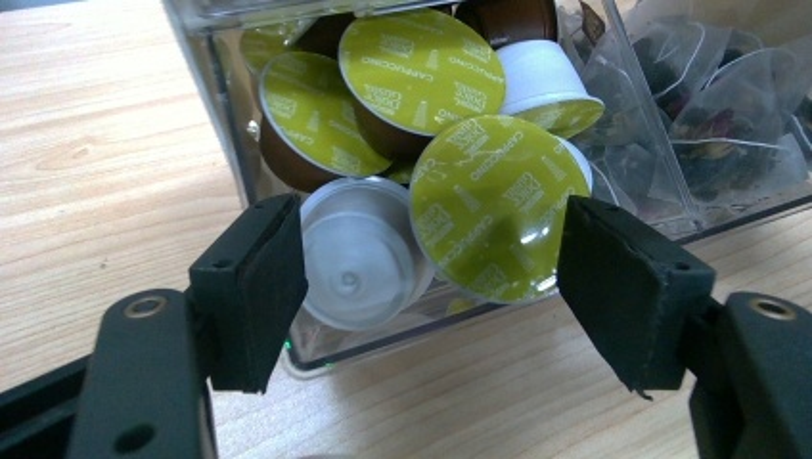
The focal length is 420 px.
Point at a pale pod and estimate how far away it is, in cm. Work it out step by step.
Location: (359, 255)
Edges: (363, 179), (371, 330)
Span in pixels = √((371 - 363)² + (330 - 179)²) = 151 px
True span ≈ 4.7 cm
Depth = focal length · true span / span in pixels = 420 · 4.7 / 151 = 13.1 cm
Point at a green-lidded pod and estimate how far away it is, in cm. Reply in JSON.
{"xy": [498, 209], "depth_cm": 11.2}
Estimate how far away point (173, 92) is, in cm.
28.3
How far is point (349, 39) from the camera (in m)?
0.12
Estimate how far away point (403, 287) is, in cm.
12.3
